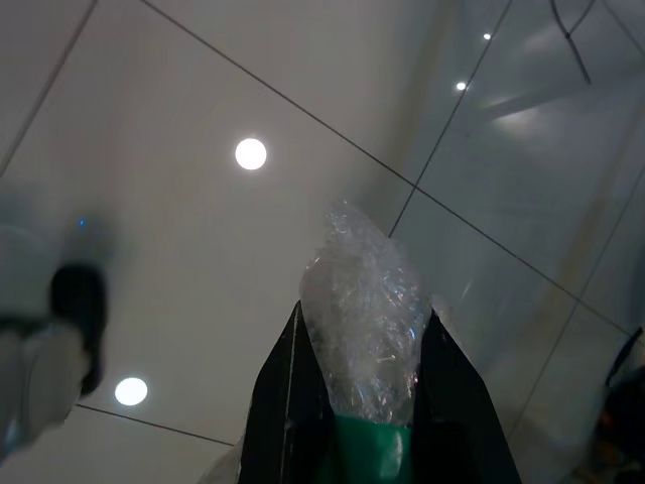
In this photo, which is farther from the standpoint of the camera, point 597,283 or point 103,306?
point 597,283

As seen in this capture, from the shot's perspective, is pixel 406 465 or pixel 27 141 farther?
pixel 27 141

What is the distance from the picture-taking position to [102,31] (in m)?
0.561

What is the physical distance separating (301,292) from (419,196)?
2.476 feet

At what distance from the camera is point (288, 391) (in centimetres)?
6.8

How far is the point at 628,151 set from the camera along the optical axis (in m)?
1.035

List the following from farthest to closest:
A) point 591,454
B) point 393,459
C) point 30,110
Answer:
point 591,454 > point 30,110 > point 393,459

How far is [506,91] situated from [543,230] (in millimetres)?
332

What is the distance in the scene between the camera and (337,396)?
70 millimetres

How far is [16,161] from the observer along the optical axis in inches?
20.79

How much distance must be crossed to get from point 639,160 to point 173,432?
1.243 metres

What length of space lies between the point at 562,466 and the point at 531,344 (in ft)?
1.423

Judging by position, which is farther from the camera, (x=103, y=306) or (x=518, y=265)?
(x=518, y=265)

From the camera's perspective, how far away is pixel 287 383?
0.069m

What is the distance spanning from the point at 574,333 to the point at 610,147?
0.478 m

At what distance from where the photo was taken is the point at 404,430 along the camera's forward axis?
0.067 metres

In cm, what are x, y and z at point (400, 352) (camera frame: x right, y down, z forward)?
(1.4, 2.1, 7.3)

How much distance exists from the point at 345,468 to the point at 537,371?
1.132 m

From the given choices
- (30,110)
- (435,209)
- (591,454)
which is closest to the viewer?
(30,110)

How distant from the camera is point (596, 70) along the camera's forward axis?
94.1 cm

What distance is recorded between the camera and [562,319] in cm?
103.6

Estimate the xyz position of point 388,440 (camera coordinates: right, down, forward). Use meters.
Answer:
(0.011, 0.033, 0.066)

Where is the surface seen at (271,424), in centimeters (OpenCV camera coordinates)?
(-0.8, 3.0, 6.5)
